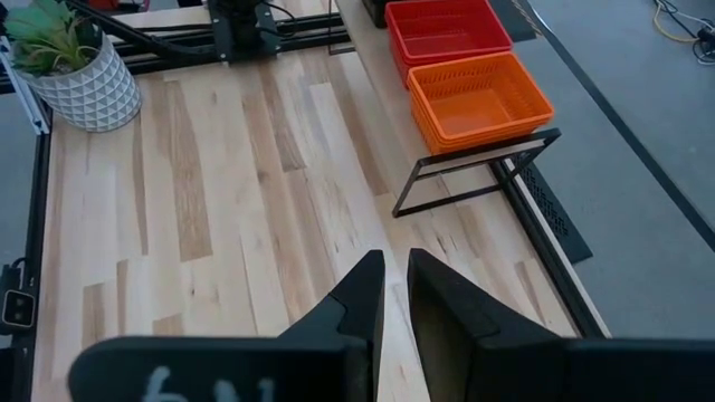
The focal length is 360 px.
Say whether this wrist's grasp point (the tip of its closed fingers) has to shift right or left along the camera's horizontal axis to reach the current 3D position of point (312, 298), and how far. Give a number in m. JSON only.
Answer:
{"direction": "left", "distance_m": 0.081}

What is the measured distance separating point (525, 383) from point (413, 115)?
1.535 feet

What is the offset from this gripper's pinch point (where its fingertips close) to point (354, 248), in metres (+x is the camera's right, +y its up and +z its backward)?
(-0.021, -0.051, -0.456)

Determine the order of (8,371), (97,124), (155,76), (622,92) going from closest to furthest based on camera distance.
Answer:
1. (8,371)
2. (97,124)
3. (155,76)
4. (622,92)

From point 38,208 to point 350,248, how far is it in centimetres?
48.2

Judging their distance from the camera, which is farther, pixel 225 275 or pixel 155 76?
pixel 155 76

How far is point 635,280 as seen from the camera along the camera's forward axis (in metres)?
1.49

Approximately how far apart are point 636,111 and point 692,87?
1.493 feet

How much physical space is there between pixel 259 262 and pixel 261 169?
0.547 feet

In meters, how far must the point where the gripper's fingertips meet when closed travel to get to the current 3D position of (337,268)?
0.45

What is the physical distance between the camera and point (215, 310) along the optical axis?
0.50 m

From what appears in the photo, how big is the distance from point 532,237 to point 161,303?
0.57m

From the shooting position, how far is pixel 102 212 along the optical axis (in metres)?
0.56

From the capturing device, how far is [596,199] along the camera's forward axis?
1671 mm

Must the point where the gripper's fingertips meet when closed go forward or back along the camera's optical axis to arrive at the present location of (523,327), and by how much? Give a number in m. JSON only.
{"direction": "back", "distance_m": 0.048}

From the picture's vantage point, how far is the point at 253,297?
517 mm

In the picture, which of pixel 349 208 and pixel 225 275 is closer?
pixel 225 275

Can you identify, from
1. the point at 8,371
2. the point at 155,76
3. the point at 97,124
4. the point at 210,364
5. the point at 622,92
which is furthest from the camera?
the point at 622,92

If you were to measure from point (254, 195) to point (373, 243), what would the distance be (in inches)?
8.24

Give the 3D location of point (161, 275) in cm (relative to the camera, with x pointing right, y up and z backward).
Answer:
(-28.8, -10.4, -52.0)

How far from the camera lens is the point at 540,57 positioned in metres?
2.13

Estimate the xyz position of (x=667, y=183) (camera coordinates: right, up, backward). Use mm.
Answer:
(1481, 95, -1742)

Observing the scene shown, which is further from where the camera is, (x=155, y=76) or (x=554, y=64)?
(x=554, y=64)

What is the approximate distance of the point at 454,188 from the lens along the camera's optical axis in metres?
0.63

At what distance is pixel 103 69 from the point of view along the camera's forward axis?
559 mm

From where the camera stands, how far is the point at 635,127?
1906 millimetres

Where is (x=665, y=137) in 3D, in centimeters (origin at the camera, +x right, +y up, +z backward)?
(159.3, 34.3, -188.8)
